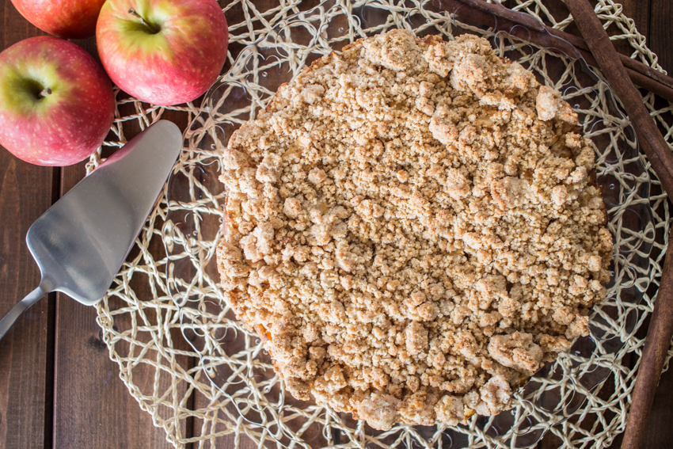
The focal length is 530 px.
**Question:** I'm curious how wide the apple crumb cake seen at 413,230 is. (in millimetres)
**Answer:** 235 mm.

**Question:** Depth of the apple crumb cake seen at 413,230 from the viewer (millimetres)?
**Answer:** 322 mm.

